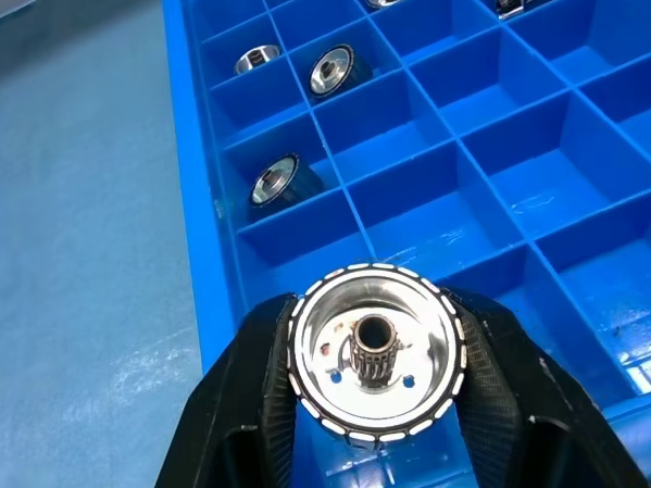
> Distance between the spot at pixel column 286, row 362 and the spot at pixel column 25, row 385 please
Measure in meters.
0.217
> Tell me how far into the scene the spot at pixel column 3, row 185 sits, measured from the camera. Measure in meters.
0.334
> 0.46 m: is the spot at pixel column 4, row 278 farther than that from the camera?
Nope
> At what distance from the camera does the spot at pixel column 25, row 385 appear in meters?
0.227
